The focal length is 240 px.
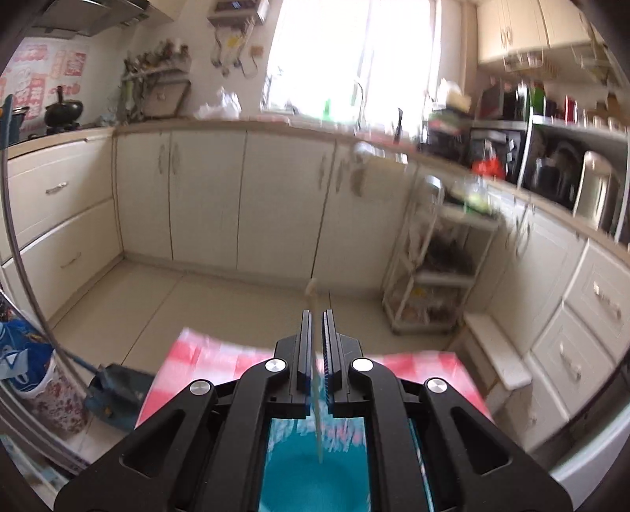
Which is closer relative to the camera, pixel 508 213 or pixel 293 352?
pixel 293 352

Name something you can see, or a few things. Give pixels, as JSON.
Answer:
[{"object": "teal perforated plastic basket", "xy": [315, 473]}]

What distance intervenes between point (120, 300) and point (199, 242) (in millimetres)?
511

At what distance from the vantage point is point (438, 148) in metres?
1.20

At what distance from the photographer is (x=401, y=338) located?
1037 millimetres

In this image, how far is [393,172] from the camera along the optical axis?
0.83 m

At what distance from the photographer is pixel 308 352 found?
92mm

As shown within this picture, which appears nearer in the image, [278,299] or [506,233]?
[506,233]

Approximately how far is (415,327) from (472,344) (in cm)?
34.3

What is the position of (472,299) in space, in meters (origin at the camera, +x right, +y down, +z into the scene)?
(0.755, 0.206, 0.957)

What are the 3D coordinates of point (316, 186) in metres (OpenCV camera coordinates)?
(0.012, -0.295, 0.993)

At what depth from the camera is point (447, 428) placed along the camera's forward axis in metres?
0.05

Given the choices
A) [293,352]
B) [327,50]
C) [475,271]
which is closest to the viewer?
[293,352]

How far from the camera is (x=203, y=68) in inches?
43.42

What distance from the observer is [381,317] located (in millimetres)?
1163

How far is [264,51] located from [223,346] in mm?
1626

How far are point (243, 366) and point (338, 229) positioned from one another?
0.84 meters

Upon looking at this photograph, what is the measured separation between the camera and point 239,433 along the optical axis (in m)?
0.05
